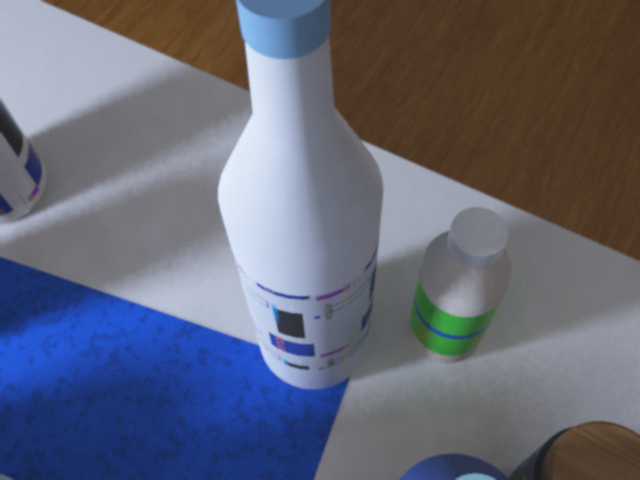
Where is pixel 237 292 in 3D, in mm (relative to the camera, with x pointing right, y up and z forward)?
(-60, -38, 497)

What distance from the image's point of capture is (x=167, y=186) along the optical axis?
1.782 ft

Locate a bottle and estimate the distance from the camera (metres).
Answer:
(460,286), 0.377 metres

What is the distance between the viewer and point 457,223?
363 millimetres

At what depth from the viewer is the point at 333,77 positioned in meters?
1.62

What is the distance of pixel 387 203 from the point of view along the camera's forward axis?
0.53 metres

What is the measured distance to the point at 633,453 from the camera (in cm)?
33.7

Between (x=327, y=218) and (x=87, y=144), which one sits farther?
(x=87, y=144)

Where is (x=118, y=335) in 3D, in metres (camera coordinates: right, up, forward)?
(-0.141, -0.067, 0.482)

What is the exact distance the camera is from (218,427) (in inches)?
17.67

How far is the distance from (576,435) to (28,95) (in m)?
0.51

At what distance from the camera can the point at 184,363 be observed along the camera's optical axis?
18.53 inches

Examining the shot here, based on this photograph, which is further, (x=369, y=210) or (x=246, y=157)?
(x=369, y=210)

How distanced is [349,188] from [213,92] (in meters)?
0.34

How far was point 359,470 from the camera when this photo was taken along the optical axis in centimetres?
43.4

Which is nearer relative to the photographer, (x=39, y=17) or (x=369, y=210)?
(x=369, y=210)

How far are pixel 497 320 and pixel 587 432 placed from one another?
0.473 ft

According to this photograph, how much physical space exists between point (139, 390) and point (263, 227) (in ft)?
0.74
